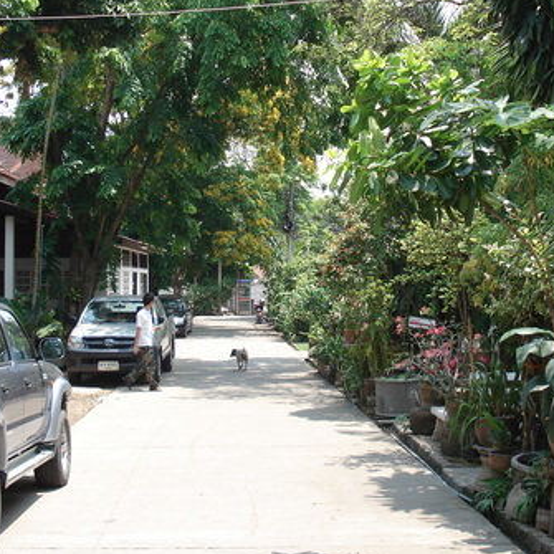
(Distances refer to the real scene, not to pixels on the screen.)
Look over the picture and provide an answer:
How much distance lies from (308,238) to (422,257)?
17528 millimetres

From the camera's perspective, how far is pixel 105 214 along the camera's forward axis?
22746 mm

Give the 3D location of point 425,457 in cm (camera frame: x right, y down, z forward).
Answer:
(167, 201, 1014)

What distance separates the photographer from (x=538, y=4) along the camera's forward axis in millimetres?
8383

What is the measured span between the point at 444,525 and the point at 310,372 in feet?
43.1

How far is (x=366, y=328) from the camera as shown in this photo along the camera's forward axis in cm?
1394

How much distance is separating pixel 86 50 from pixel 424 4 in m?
5.97

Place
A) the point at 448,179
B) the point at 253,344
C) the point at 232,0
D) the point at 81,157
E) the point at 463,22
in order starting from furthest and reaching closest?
1. the point at 253,344
2. the point at 81,157
3. the point at 232,0
4. the point at 463,22
5. the point at 448,179

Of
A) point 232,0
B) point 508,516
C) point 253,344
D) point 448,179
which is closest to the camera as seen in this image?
point 448,179

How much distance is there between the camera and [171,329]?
2102 centimetres

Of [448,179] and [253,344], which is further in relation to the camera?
[253,344]

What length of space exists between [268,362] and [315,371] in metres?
2.21

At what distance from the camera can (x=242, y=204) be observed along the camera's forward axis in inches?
1452

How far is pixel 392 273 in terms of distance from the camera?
1432 centimetres

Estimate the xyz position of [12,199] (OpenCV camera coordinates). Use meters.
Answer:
(-6.18, -1.82, 20.78)

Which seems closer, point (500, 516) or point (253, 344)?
point (500, 516)

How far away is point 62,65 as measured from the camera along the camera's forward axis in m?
19.0

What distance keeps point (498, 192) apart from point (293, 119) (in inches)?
572

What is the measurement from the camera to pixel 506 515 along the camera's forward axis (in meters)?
7.27

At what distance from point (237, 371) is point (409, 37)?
870 cm

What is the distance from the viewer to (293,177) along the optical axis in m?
36.7

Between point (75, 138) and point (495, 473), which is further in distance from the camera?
point (75, 138)

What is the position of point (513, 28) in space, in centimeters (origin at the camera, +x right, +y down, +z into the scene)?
(235, -246, 874)
